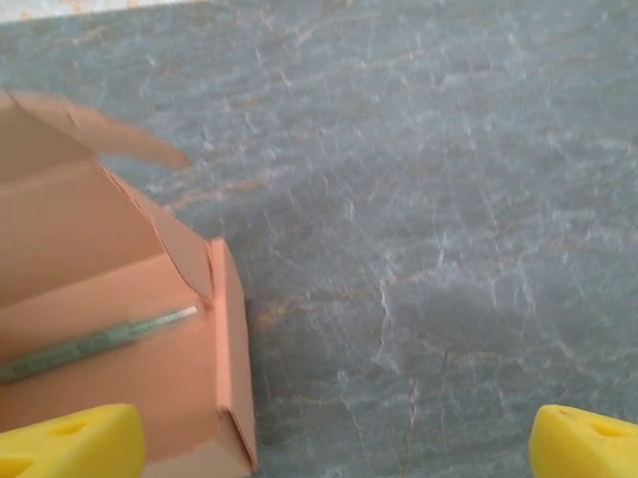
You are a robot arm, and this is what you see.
The gripper's remaining advance to be level with the paper box @ (55, 253) is 11 centimeters.
Measured left/right from the fingertips, the paper box @ (55, 253) sits 12 centimeters to the left.
